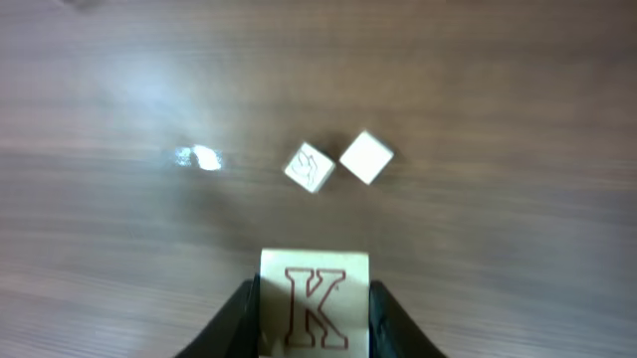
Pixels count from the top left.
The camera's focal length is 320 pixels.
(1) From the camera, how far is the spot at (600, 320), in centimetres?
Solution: 25.8 centimetres.
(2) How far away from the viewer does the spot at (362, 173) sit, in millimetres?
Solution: 259 millimetres.
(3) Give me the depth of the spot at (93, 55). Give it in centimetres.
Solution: 33.4 centimetres.
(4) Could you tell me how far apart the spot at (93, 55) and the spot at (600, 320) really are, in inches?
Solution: 20.8 inches.
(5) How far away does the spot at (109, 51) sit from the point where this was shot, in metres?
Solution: 0.331 metres.
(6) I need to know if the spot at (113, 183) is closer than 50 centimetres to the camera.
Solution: Yes.
